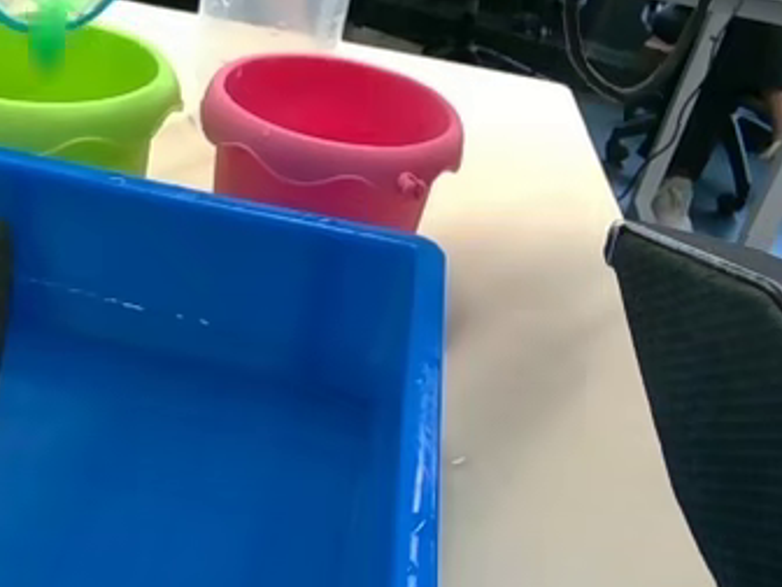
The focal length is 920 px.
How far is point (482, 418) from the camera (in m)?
0.369
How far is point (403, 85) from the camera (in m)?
0.392
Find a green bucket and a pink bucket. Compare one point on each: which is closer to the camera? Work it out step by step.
Green bucket: at (98, 80), depth ≈ 43.7 cm
Pink bucket: at (338, 161), depth ≈ 33.7 cm
Compare the depths: 33.7 < 43.7
Closer: pink bucket
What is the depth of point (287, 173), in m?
0.343
